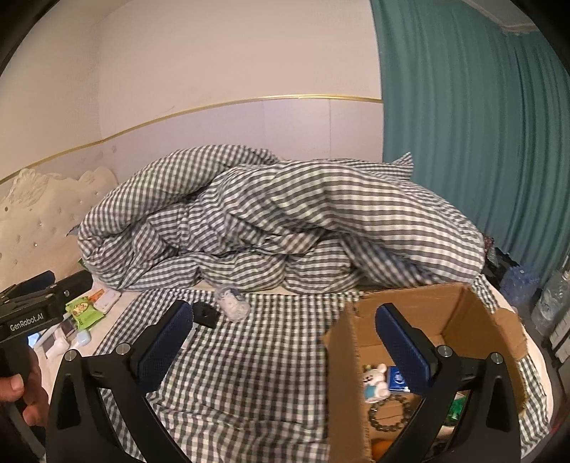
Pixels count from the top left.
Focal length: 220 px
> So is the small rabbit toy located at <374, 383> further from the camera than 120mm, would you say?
yes
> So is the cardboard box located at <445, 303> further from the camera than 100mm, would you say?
yes
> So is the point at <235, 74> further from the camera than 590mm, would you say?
yes
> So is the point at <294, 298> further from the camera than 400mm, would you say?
yes
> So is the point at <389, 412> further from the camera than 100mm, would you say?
yes
